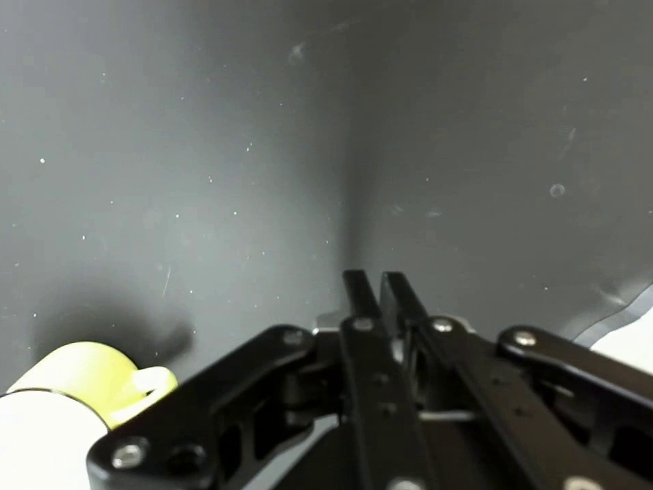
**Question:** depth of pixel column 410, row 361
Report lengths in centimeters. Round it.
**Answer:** The camera is 14 cm from pixel column 410, row 361.

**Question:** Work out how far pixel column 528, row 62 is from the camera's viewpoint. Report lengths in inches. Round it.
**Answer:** Depth: 14 in.

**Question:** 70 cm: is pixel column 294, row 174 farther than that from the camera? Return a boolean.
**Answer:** false

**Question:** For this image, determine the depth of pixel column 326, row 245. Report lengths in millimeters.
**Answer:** 368 mm from the camera.

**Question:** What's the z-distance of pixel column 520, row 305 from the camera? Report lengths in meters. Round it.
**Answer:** Looks like 0.39 m.

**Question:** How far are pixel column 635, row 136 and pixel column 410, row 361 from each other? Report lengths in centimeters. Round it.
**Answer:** That's roughly 33 cm.

